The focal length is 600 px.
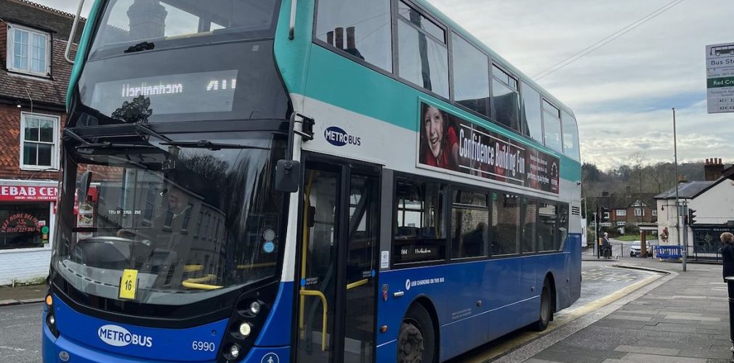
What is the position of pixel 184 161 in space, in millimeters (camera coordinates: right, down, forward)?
(-1429, -156, 4733)

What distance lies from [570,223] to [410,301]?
7374mm

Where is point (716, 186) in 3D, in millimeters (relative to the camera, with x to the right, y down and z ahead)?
(32838, 511, 56707)

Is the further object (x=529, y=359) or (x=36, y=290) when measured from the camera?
(x=36, y=290)

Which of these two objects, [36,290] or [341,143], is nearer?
[341,143]

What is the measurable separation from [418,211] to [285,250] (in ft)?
7.86

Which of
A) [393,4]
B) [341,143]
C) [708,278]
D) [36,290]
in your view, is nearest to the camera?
[341,143]

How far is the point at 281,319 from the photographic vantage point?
4474 mm

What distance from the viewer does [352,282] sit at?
547 cm

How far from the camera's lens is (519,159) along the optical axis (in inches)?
376

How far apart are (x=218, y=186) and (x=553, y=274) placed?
8410 millimetres

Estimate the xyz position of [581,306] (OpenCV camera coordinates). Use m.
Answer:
(5.30, 3.10, 14.92)

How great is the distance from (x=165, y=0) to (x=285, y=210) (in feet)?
8.02

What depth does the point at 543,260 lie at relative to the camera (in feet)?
35.4

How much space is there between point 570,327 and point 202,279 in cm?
863

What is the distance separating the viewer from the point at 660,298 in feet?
54.8

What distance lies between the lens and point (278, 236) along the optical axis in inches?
179

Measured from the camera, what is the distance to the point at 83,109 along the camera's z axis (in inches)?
209

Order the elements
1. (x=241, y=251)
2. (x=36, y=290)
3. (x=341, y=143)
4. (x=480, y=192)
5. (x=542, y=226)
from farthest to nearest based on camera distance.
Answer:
1. (x=36, y=290)
2. (x=542, y=226)
3. (x=480, y=192)
4. (x=341, y=143)
5. (x=241, y=251)

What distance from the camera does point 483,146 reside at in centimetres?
816

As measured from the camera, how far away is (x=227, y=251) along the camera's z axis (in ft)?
14.7

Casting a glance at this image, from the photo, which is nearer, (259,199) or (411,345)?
(259,199)

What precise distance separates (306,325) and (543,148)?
734 centimetres
